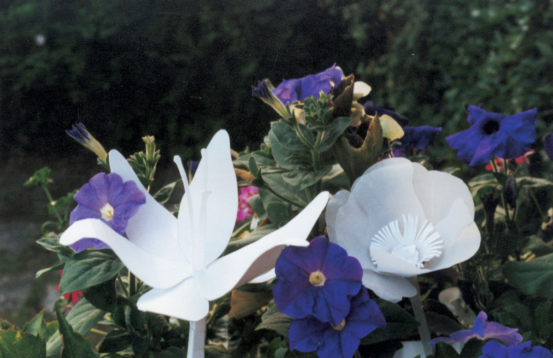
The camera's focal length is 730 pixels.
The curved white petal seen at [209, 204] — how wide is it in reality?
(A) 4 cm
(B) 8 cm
A
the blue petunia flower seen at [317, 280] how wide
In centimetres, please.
6 cm.
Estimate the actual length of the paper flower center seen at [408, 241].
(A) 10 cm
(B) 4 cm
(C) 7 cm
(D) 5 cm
D
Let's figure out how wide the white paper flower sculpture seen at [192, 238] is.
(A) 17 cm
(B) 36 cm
A
